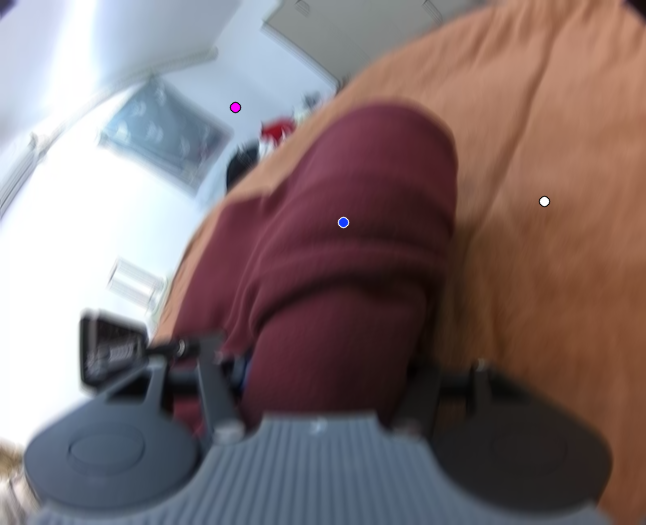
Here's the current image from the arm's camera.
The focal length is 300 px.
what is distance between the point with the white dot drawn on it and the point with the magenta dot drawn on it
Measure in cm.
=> about 299.5 centimetres
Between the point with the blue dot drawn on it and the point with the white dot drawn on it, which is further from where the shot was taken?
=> the point with the white dot drawn on it
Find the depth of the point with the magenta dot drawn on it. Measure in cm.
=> about 250.9 centimetres
